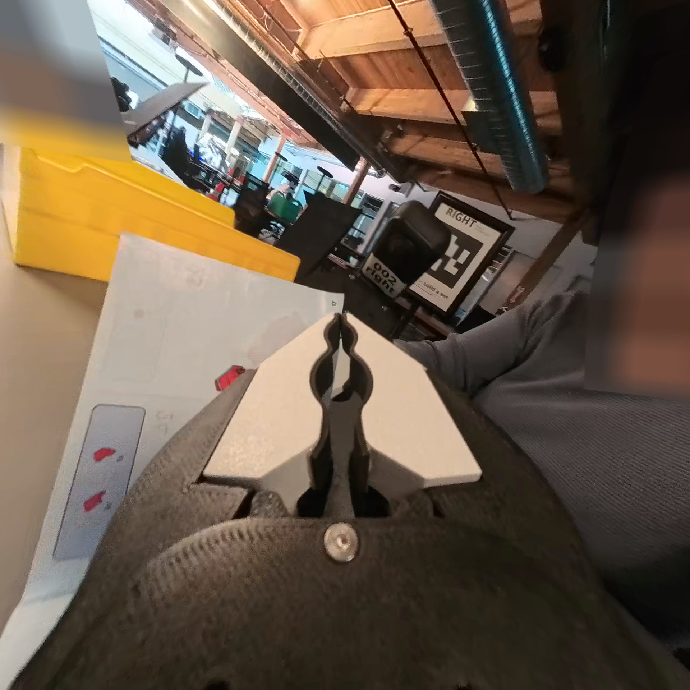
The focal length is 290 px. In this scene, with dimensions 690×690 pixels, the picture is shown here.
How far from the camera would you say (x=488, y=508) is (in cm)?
5.9

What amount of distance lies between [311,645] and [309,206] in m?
1.591

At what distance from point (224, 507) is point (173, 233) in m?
0.325

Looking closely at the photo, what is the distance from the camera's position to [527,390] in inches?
16.13

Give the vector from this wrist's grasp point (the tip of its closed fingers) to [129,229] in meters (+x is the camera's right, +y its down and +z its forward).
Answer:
(-0.206, -0.095, 0.125)

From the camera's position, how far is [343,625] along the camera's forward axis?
0.135 feet

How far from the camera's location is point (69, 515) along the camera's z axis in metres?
0.105

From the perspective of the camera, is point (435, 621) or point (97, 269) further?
point (97, 269)

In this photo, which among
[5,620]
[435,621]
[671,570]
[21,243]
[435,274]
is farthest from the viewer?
[435,274]

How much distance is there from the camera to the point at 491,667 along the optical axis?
0.125 ft

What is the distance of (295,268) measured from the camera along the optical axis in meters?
0.435

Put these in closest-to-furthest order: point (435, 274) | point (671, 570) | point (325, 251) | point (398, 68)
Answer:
point (671, 570), point (435, 274), point (325, 251), point (398, 68)

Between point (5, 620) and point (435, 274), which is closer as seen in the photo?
point (5, 620)

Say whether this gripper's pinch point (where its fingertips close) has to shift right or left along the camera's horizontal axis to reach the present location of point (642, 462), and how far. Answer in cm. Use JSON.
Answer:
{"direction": "right", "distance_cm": 29.4}

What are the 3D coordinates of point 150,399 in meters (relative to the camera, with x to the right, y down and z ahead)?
(-0.081, 0.023, 0.120)

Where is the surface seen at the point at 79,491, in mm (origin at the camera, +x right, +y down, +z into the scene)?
(-97, 54, 106)

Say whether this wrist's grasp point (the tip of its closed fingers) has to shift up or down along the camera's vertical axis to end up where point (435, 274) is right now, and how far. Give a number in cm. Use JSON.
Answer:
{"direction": "up", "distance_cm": 20.5}

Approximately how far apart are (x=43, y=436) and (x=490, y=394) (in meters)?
0.479

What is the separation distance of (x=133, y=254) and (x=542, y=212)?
20.703 feet

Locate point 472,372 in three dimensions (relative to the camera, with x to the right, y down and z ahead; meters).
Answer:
(0.225, 0.048, 0.509)

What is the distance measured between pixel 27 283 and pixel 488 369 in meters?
0.575

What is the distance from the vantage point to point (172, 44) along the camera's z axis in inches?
184.19

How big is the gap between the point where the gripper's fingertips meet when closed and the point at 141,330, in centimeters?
9.1

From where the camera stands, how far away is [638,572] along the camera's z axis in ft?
0.898

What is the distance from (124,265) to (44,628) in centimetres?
12.3

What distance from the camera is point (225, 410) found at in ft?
0.264

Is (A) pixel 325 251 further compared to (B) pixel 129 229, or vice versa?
(A) pixel 325 251
